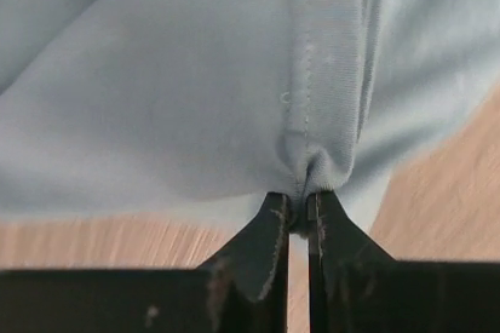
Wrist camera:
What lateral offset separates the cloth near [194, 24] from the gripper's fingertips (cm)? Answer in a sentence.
Relative to the jaws, the side-to-side position of the cloth near [194, 24] is 4cm to the left.

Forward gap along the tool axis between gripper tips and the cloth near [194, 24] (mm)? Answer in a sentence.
The axial distance from the jaws to the cloth near [194, 24] is 47mm.

